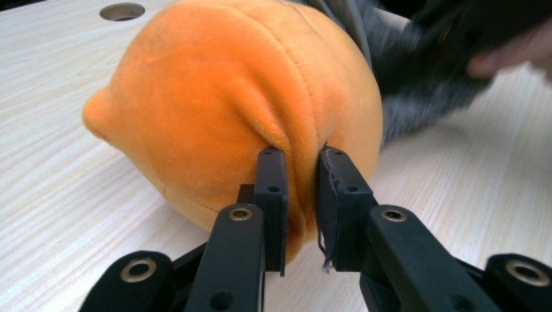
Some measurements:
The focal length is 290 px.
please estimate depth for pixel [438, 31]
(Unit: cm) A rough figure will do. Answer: 18 centimetres.
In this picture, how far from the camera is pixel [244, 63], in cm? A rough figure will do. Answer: 10 centimetres.
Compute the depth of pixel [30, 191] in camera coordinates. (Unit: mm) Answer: 177 millimetres.
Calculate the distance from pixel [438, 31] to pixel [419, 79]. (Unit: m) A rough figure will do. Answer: 0.03 metres.
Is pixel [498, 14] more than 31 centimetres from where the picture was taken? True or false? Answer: False.
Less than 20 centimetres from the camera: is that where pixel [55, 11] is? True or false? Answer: False.
